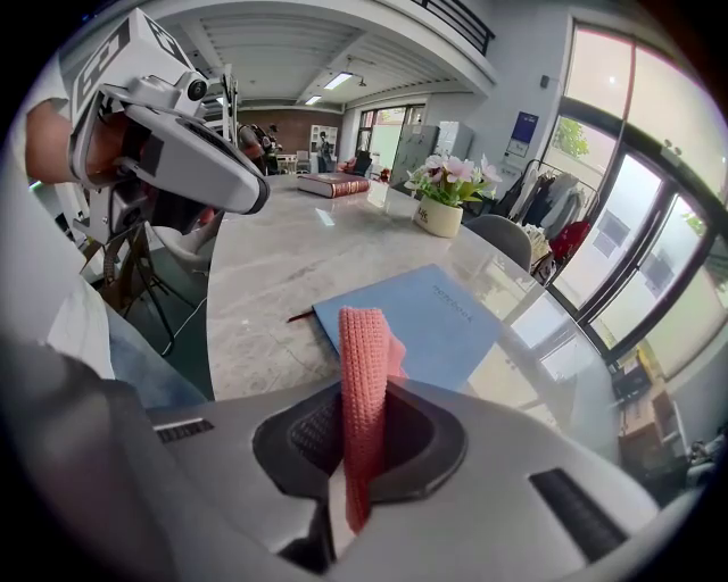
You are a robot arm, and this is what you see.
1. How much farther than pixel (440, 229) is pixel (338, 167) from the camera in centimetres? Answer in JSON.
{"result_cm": 416.4}
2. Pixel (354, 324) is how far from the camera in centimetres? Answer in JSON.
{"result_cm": 8.6}
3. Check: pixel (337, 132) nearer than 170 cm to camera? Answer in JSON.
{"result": false}
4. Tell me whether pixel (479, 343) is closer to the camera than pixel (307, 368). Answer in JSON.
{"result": false}
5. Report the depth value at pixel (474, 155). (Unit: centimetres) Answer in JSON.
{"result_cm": 210.4}
